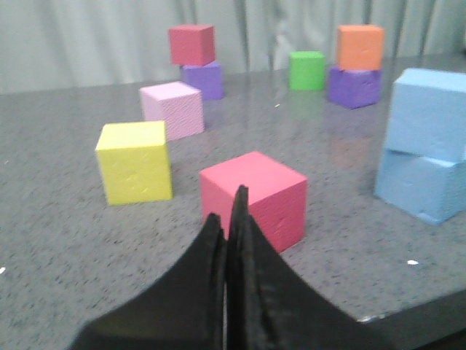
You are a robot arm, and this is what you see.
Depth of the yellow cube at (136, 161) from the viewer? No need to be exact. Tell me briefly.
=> Somewhere near 33 centimeters.
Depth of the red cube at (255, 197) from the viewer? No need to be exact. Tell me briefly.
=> Somewhere near 25 centimeters.
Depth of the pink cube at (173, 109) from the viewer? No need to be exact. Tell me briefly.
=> Somewhere near 46 centimeters.
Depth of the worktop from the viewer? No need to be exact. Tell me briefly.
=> Somewhere near 30 centimeters.
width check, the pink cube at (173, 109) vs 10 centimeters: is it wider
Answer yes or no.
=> no
